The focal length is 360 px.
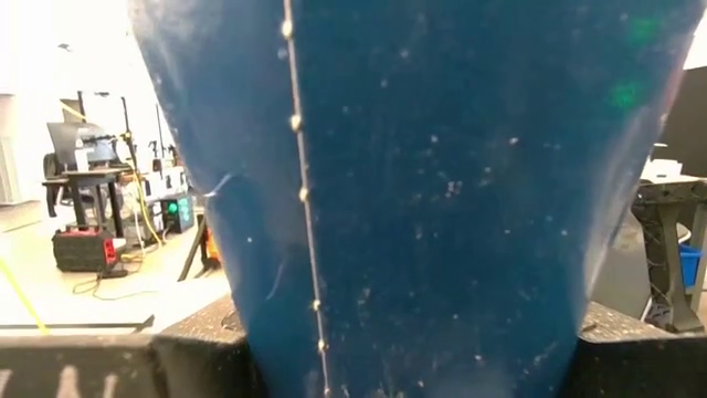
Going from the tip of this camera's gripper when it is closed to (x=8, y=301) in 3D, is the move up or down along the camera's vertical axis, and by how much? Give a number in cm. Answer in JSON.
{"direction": "down", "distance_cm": 77.0}

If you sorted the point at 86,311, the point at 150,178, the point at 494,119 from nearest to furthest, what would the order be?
the point at 494,119 → the point at 86,311 → the point at 150,178

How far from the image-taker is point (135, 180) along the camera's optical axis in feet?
12.809

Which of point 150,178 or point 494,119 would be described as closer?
point 494,119

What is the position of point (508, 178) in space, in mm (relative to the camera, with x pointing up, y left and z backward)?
(3, -20, -47)

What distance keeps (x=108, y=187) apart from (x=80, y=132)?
598 millimetres

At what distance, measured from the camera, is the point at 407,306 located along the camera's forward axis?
5.4 cm

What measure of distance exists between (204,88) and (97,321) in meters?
3.278

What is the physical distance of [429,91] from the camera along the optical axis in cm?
4.4

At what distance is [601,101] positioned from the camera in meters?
0.044

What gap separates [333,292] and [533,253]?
0.030 meters

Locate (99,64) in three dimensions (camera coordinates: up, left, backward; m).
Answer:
(1.575, 2.932, -4.041)

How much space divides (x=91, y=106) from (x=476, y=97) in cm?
507.5

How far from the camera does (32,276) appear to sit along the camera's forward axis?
3284mm

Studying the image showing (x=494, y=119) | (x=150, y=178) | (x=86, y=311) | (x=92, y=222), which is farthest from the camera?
(x=150, y=178)

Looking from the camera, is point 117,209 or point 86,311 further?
point 117,209

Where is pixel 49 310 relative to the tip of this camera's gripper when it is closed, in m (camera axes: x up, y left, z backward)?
(-0.816, 2.394, -2.632)

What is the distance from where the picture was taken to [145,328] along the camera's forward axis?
8.183 ft

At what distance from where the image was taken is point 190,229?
4513 millimetres

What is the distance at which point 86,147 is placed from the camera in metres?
3.425

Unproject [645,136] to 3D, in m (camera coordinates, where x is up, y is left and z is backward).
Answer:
(0.009, -0.039, -0.047)

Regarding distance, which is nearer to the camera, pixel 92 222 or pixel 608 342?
pixel 608 342

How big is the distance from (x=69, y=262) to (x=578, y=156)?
4312mm

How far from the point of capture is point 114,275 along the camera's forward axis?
3.310 meters

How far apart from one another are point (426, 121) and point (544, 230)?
0.90 inches

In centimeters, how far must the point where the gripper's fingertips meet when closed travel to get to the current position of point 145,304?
328.3

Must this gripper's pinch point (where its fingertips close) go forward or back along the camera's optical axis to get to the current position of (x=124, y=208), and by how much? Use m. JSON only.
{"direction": "forward", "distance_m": 3.727}
